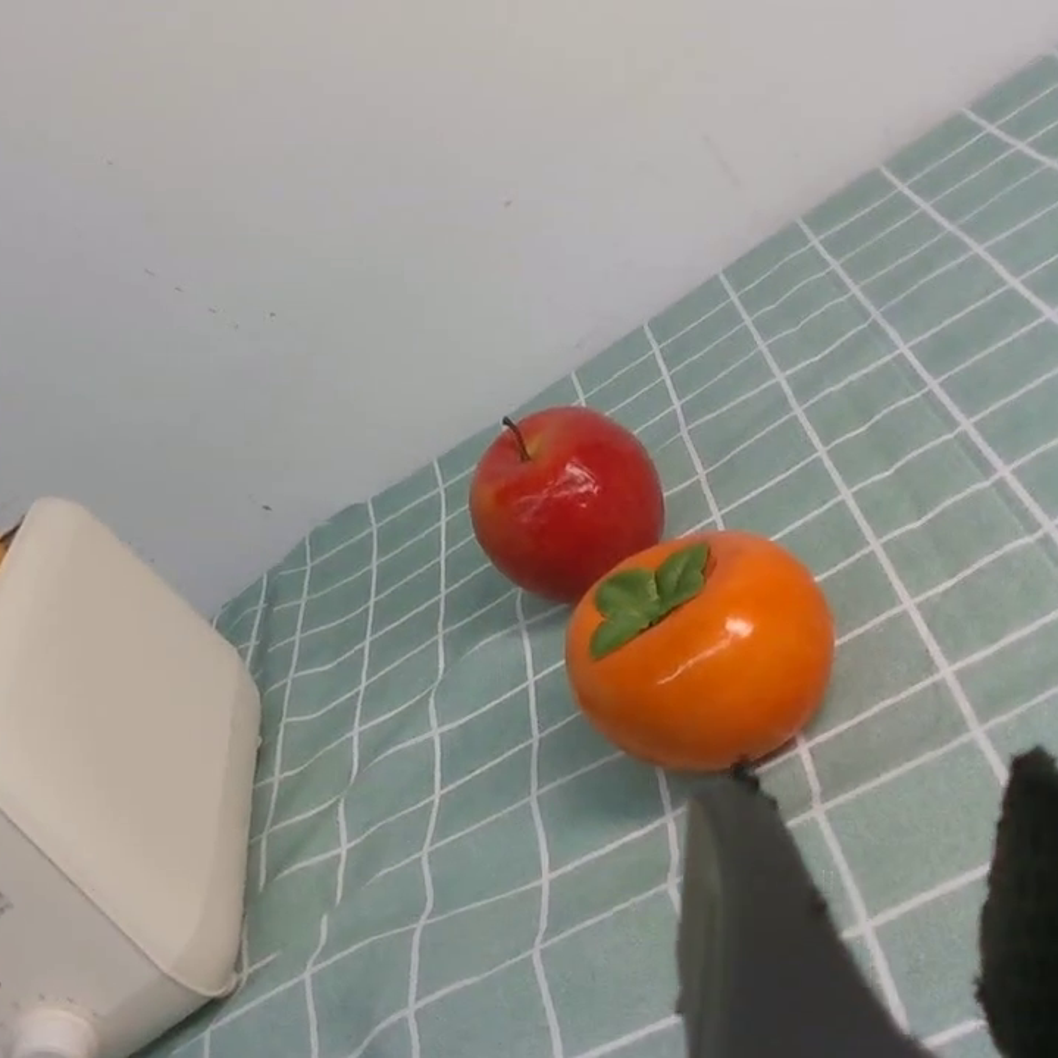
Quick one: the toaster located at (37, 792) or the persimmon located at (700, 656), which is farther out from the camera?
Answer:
toaster
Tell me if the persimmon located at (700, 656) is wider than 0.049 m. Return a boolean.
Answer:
True
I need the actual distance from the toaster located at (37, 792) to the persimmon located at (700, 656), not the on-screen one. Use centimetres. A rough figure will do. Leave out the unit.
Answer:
23
